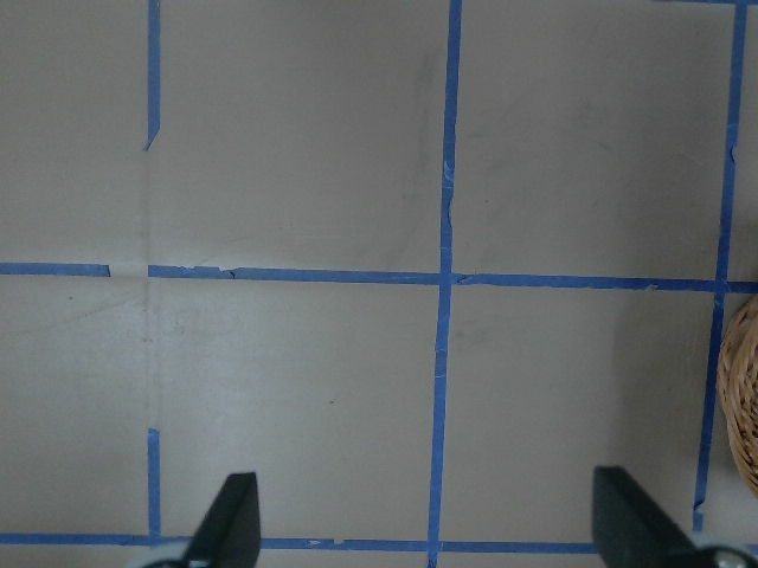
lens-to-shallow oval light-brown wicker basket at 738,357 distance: 417 millimeters
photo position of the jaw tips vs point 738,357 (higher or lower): Lower
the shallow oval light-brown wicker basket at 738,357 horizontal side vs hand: Right
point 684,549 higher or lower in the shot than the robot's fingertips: Lower
